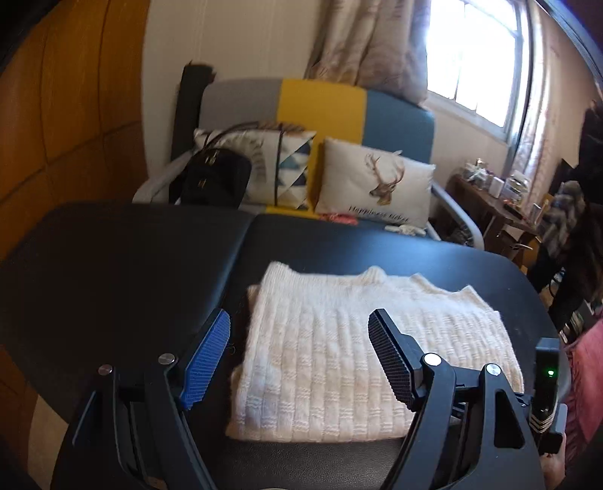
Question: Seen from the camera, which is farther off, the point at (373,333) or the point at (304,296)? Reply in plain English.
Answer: I'd go with the point at (304,296).

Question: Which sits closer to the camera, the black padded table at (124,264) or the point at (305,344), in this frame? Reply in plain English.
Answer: The point at (305,344) is closest.

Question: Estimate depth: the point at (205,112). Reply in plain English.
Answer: 87.9 cm or so.

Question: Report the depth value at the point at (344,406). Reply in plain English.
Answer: Maybe 19.0 cm.

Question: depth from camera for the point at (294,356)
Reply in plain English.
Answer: The depth is 23.0 cm.

